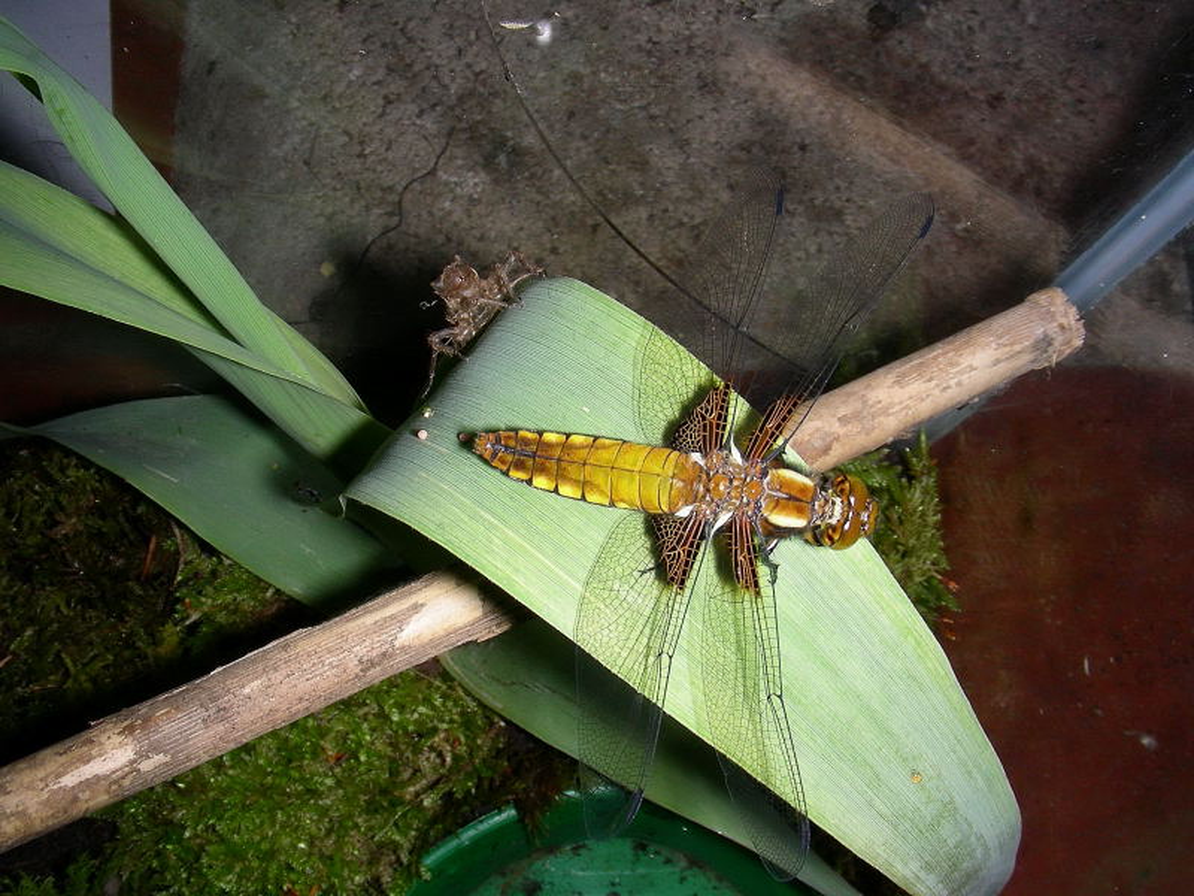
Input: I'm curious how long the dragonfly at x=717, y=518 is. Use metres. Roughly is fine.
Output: 0.07 m
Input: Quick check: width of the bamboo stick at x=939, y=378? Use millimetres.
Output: 7 mm
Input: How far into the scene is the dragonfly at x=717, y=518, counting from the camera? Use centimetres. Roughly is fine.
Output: 11 cm
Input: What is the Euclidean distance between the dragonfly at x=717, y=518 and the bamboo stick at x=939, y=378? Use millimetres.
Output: 28 mm
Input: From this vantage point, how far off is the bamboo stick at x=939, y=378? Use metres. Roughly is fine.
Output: 0.11 m
